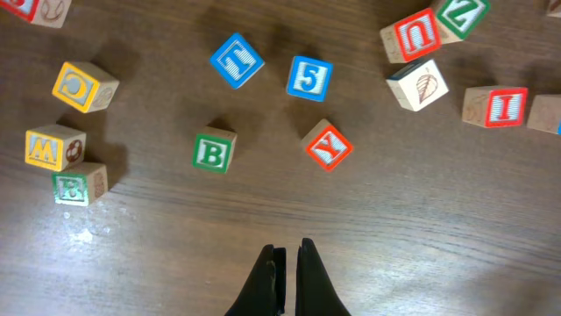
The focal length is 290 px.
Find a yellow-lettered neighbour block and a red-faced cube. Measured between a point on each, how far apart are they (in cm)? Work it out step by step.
Yellow-lettered neighbour block: at (86, 86), depth ≈ 22.2 cm
Red-faced cube: at (493, 104), depth ≈ 22.7 cm
Gap in the image plane ≈ 32.5 cm
Depth gap = 22.7 - 22.2 = 0.5 cm
Distance = √(gap in the image plane² + depth gap²) = √(32.5² + 0.5²) = 32.5 cm
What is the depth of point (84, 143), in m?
0.266
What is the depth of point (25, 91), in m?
0.252
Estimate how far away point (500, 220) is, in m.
0.293
